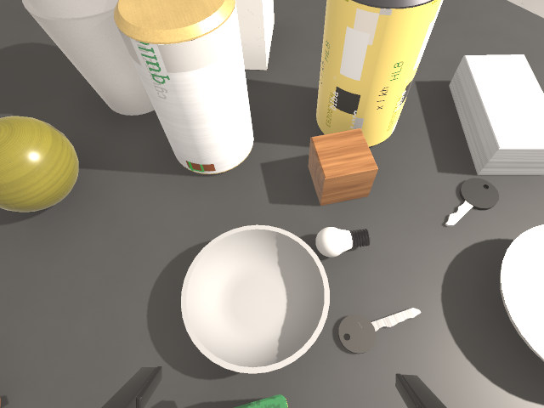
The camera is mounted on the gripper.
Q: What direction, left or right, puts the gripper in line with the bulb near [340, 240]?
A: right
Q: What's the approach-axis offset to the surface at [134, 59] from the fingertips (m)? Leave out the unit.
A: 0.080
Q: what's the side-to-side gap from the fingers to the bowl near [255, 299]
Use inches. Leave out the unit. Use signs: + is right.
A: -0.6
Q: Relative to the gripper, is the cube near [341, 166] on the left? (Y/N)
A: N
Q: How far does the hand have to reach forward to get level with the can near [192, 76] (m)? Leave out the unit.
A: 0.080
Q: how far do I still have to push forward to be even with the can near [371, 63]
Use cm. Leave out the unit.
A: 10.1
